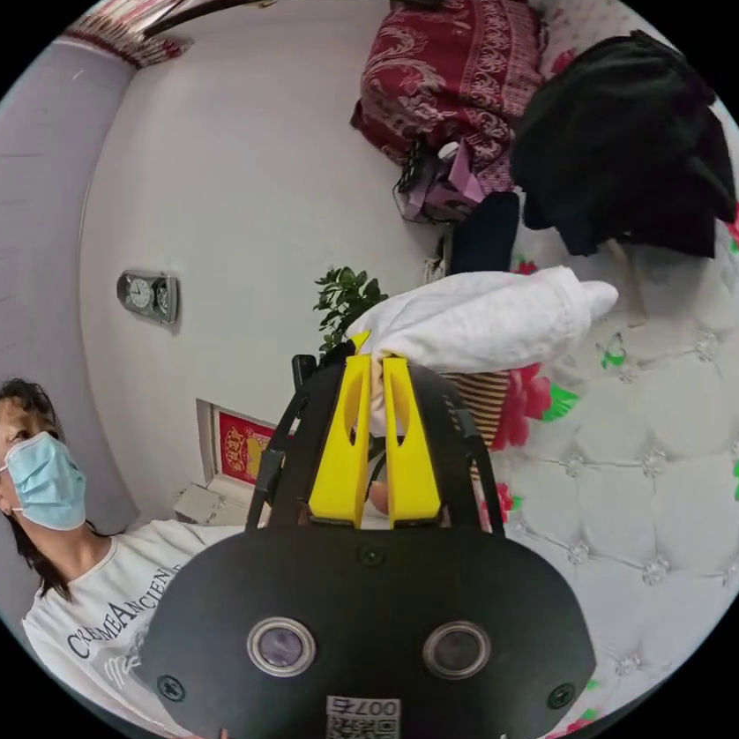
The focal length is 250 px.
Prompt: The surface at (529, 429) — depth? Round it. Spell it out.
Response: thirty-nine centimetres

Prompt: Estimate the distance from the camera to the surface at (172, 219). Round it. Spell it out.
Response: one hundred two centimetres

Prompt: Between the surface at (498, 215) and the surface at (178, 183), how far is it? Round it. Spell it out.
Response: one hundred seventy centimetres

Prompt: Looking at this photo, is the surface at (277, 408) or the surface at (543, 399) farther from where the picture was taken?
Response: the surface at (277, 408)

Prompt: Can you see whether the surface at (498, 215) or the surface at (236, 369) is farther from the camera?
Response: the surface at (236, 369)

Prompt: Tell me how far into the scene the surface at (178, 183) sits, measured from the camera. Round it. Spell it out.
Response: ninety-four centimetres

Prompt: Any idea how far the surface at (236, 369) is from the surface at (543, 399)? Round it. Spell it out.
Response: one hundred forty-eight centimetres

